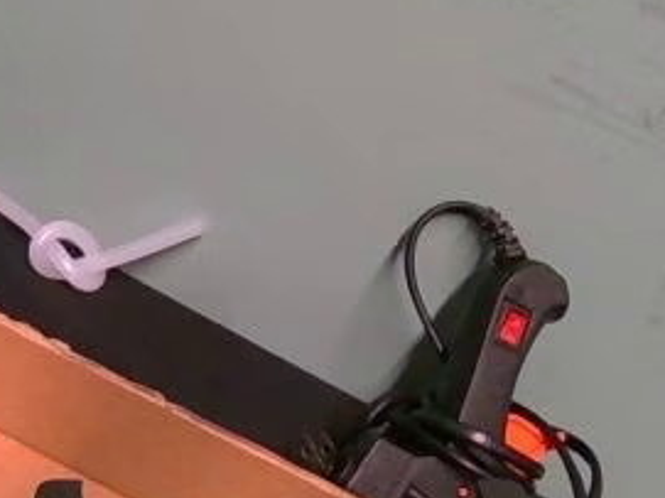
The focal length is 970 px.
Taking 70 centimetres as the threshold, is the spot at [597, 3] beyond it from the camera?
no
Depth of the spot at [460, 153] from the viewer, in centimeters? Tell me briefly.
Estimated at 32.4 centimetres.
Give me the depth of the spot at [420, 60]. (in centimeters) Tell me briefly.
Somewhere near 31.3 centimetres.
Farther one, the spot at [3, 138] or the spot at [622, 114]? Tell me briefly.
the spot at [3, 138]
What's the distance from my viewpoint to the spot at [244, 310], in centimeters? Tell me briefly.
The spot at [244, 310] sits about 37.3 centimetres away.
